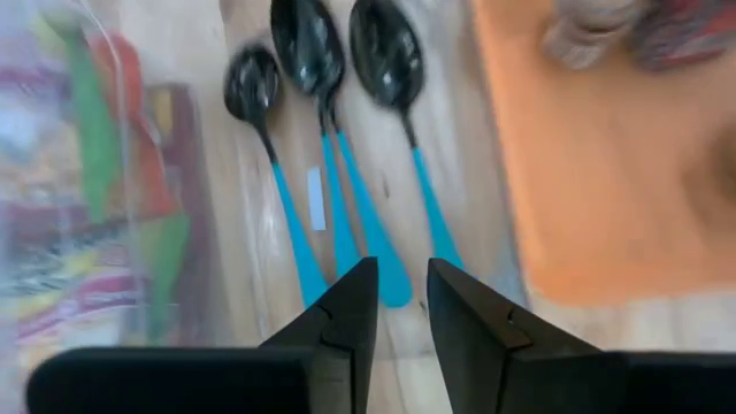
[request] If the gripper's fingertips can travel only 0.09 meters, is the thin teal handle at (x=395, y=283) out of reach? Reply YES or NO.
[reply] YES
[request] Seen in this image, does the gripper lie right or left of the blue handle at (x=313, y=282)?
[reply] right
